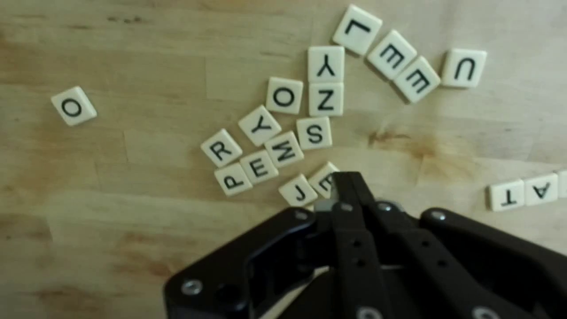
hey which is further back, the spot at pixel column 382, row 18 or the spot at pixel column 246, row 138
The spot at pixel column 246, row 138.
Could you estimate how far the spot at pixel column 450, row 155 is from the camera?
About 19.1cm.
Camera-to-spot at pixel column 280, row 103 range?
About 17.8cm.
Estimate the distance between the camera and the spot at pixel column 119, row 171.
About 20.4cm.
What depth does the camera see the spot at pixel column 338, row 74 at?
About 17.0cm.
